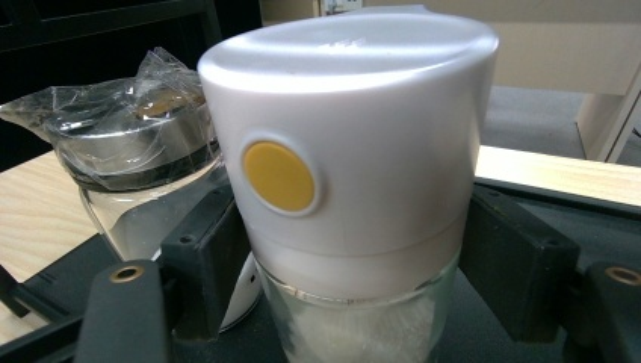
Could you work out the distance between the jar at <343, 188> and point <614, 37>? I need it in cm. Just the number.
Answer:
150.0
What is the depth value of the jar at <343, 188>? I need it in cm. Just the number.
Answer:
4.6
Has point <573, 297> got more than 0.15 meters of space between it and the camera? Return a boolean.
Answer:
false
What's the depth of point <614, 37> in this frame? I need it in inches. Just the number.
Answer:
42.6
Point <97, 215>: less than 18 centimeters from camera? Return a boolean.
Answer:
true
